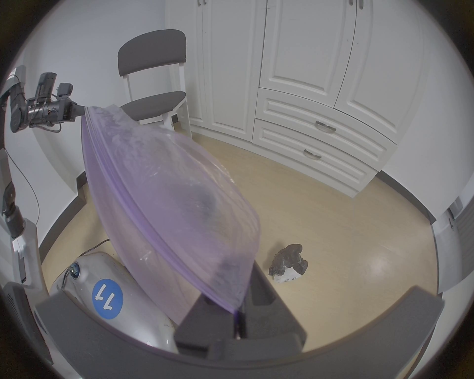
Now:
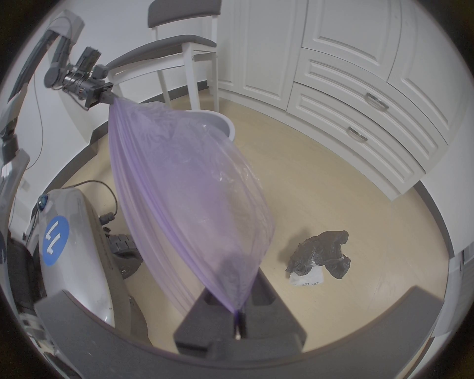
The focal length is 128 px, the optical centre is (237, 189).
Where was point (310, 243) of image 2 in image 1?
[280, 254]
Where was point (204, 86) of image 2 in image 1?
[176, 120]
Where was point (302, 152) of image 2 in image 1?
[269, 178]
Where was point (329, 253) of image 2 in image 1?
[292, 259]
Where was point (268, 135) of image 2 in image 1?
[239, 168]
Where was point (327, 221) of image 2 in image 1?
[295, 232]
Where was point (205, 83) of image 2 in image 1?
[176, 116]
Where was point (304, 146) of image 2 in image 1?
[270, 172]
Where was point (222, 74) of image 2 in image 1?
[191, 111]
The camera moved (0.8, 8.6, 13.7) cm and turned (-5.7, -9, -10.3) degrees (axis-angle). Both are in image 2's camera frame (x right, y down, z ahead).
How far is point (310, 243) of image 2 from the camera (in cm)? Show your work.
Same point in image 1: (280, 254)
Lens distortion: too large to triangulate
Depth ≈ 23.8 cm
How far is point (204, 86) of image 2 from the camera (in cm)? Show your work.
Same point in image 1: (176, 120)
Lens distortion: too large to triangulate
Depth ≈ 110.9 cm
